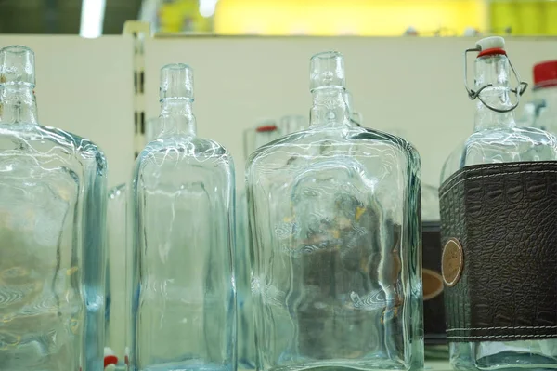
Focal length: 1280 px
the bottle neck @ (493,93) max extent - 6.2 centimetres
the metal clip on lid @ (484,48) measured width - 4.3 centimetres
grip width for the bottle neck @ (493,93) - 2.8 centimetres
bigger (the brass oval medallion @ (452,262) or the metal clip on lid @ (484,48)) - the metal clip on lid
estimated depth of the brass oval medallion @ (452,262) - 104.6 centimetres
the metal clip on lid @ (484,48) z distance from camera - 108.5 centimetres
